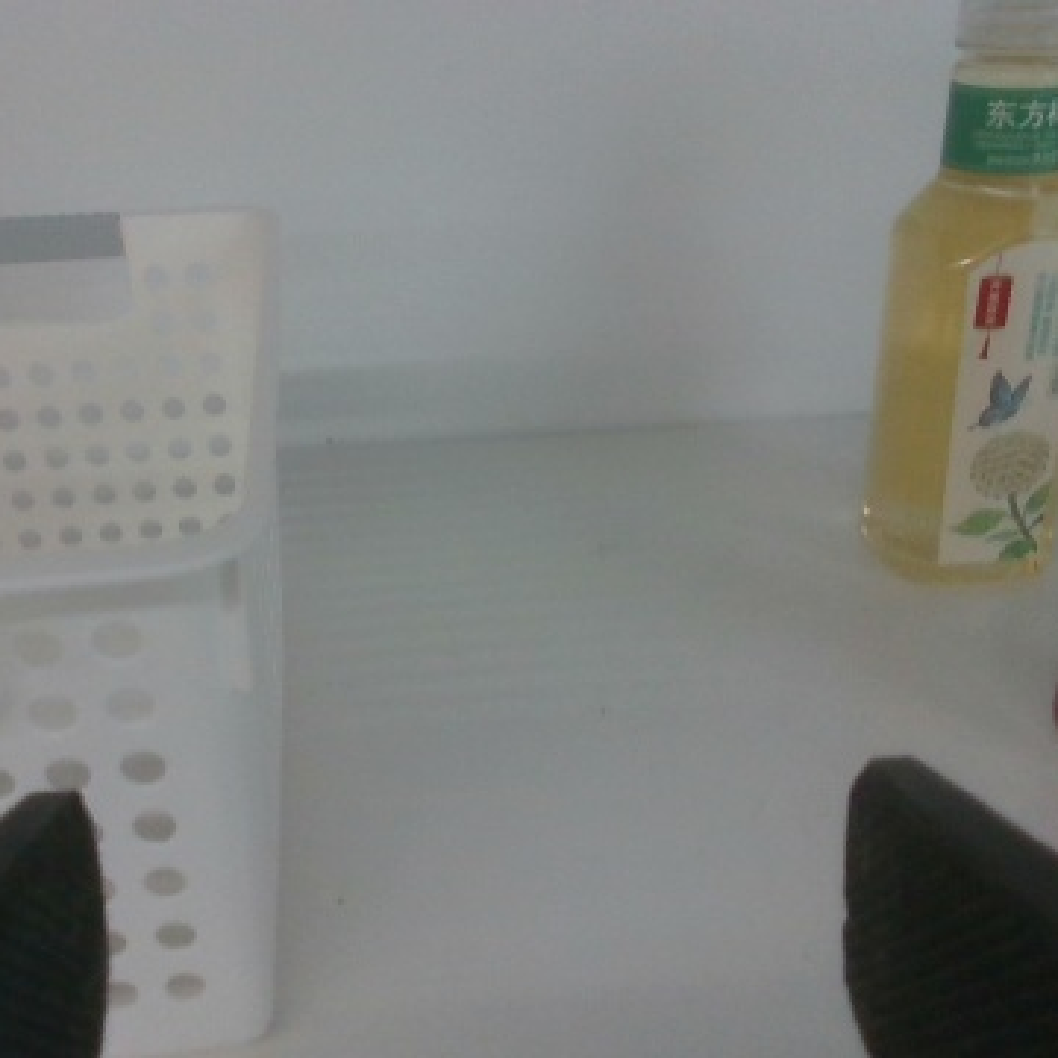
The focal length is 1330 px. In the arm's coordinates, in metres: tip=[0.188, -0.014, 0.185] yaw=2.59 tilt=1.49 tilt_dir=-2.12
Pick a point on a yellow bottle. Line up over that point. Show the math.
Yellow bottle: at (1000, 324)
Where the gripper would land: below the image
Gap right in the image ~ 0.180 m
Gap up in the image ~ 0.331 m
Image right, in the arm's axes = (cos(yaw), sin(yaw)) = (cos(2.59), sin(2.59)) = (-0.852, 0.524)
Image up, in the arm's axes = (-sin(yaw), cos(yaw)) = (-0.524, -0.852)
Move = gap right * image right + gap up * image up = 0.180 * (-0.852, 0.524) + 0.331 * (-0.524, -0.852) = (-0.327, -0.188) m
New position = tip + move = (0.188, -0.014) + (-0.327, -0.188) = (-0.139, -0.202) m
Length of the move = sqrt((-0.327)**2 + (-0.188)**2) = 0.377 m
Already lined up (within 0.02 m)? 0.377 >= 0.02, so no
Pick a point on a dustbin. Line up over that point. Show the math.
Dustbin: at (89, 504)
Where the gripper would land: below the image
Gap right in the image ~ -0.137 m
Gap up in the image ~ 0.354 m
Image right, in the arm's axes = (cos(yaw), sin(yaw)) = (cos(2.59), sin(2.59)) = (-0.852, 0.524)
Image up, in the arm's axes = (-sin(yaw), cos(yaw)) = (-0.524, -0.852)
Move = gap right * image right + gap up * image up = -0.137 * (-0.852, 0.524) + 0.354 * (-0.524, -0.852) = (-0.069, -0.373) m
New position = tip + move = (0.188, -0.014) + (-0.069, -0.373) = (0.119, -0.387) m
Length of the move = sqrt((-0.069)**2 + (-0.373)**2) = 0.379 m
Already lined up (within 0.02 m)? 0.379 >= 0.02, so no
